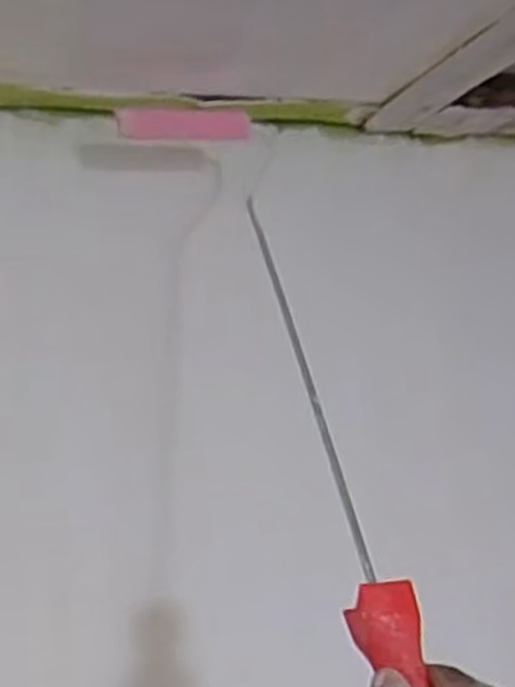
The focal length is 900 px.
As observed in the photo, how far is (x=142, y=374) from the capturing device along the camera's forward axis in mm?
805

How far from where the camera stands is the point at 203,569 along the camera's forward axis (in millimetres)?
785

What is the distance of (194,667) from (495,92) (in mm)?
641

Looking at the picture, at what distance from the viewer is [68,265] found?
808mm

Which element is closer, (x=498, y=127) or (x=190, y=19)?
(x=190, y=19)

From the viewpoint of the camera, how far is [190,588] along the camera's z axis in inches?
30.72

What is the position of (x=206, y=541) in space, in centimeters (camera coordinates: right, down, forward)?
(-4.5, 17.7, 78.8)

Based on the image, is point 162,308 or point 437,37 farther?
point 162,308

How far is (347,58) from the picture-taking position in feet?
2.56

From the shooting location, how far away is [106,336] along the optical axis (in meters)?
0.80

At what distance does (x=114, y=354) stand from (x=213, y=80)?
9.92 inches

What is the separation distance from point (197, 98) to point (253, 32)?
3.00 inches

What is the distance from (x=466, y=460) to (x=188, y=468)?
314mm

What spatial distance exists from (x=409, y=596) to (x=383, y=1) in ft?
1.58

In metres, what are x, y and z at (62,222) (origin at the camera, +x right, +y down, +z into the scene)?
(-0.173, -0.106, 0.816)

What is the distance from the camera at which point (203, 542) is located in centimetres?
78.7

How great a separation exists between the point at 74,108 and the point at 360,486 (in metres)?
0.45

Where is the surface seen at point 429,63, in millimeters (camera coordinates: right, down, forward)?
(147, -235, 790)

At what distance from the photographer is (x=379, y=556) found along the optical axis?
917 millimetres

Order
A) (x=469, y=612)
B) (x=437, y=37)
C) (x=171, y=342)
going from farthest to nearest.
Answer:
1. (x=469, y=612)
2. (x=171, y=342)
3. (x=437, y=37)

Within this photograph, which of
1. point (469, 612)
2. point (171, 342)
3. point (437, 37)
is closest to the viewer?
point (437, 37)

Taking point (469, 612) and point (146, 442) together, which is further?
point (469, 612)

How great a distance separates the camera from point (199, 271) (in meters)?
0.84
